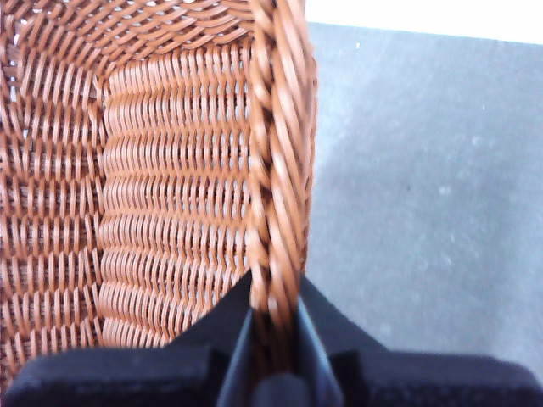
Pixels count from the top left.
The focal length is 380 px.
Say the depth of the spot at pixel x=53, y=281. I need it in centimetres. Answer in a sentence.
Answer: The depth of the spot at pixel x=53, y=281 is 22.8 cm.
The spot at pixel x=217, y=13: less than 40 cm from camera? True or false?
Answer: True.
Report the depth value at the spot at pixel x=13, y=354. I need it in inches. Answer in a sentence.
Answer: From the viewpoint of this photo, the spot at pixel x=13, y=354 is 8.5 in away.
